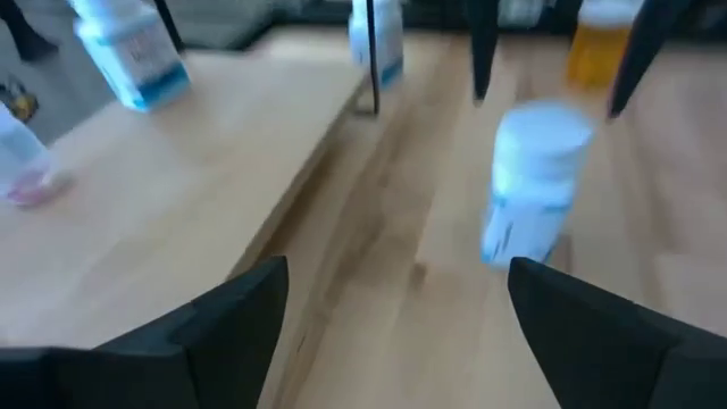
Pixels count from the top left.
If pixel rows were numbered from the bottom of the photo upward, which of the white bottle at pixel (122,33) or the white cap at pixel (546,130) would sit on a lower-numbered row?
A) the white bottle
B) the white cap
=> B) the white cap
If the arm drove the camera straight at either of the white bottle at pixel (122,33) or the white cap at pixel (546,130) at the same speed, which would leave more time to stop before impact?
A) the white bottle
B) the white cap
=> A) the white bottle
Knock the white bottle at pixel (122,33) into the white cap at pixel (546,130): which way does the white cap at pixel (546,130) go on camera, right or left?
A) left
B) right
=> B) right
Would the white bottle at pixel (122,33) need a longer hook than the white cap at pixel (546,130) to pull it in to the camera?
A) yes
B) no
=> A) yes
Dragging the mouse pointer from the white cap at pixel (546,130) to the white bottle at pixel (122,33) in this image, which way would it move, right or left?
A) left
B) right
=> A) left
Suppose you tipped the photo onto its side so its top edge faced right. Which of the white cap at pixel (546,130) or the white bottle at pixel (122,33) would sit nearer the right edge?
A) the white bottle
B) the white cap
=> A) the white bottle
